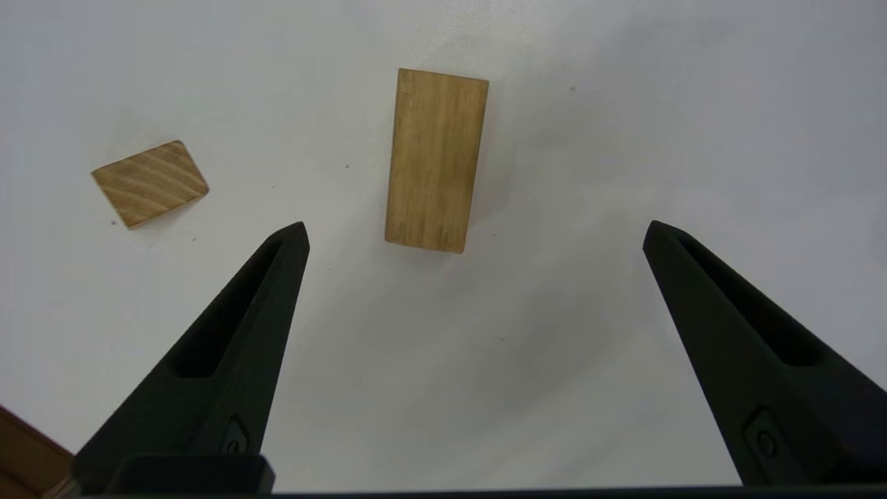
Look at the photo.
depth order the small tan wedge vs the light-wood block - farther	the small tan wedge
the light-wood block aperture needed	29mm
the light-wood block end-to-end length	58mm
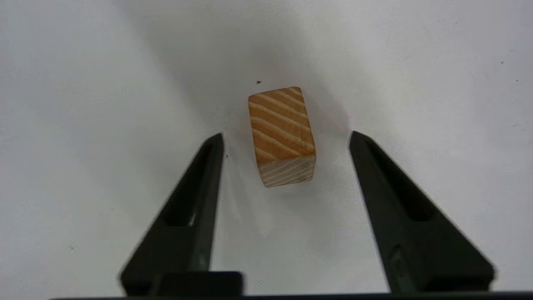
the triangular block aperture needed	25mm
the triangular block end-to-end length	47mm
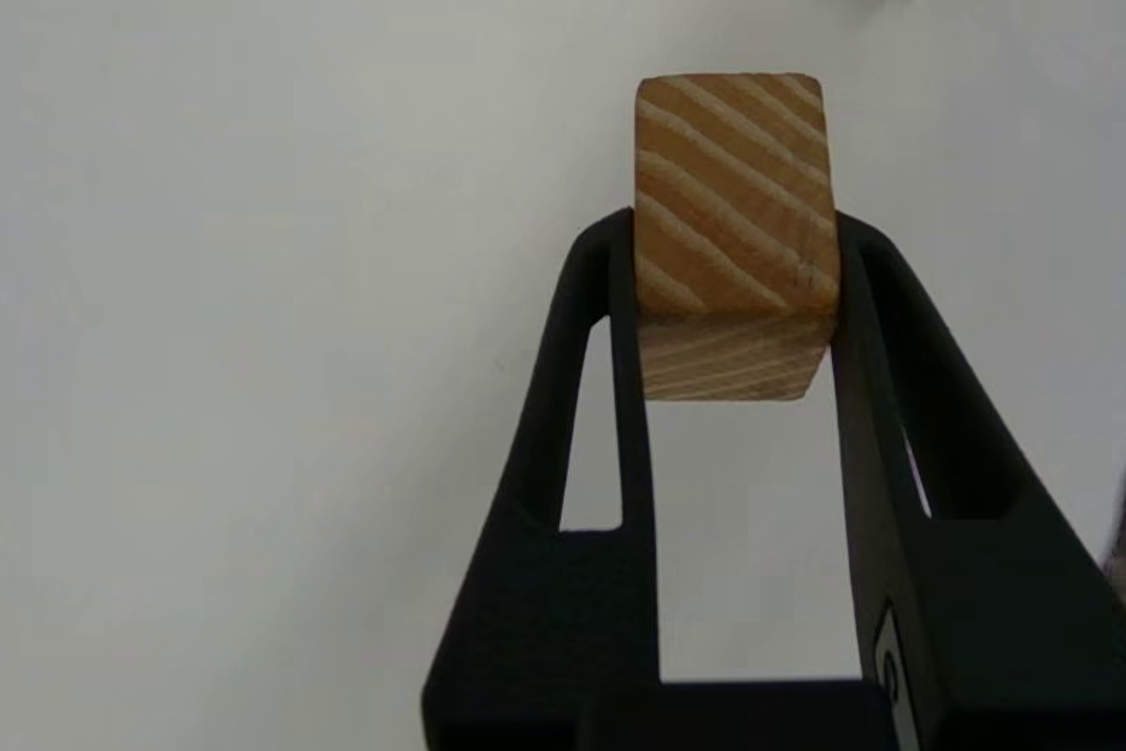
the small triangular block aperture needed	24mm
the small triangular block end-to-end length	45mm
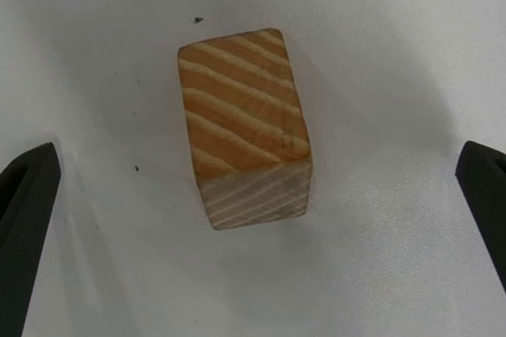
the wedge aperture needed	25mm
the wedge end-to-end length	47mm
